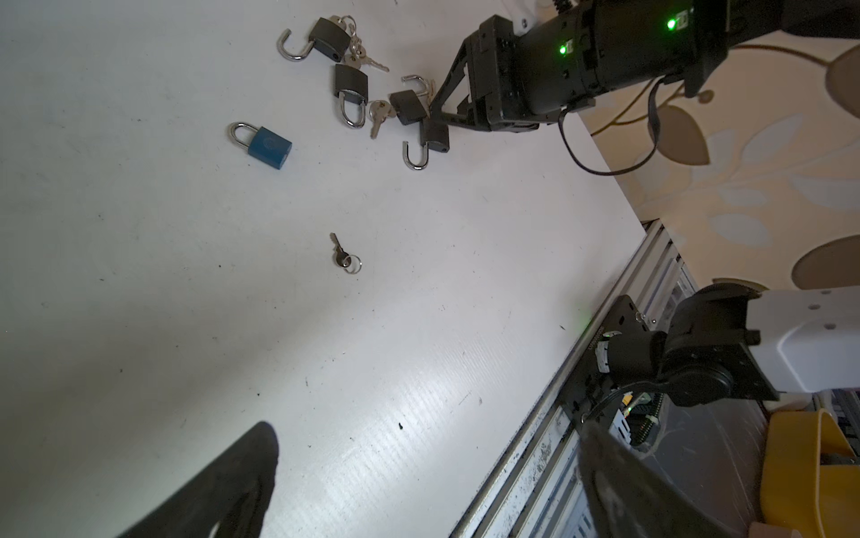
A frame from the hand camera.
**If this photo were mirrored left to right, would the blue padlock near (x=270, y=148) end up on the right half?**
yes

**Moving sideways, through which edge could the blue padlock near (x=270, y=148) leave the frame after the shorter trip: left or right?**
left

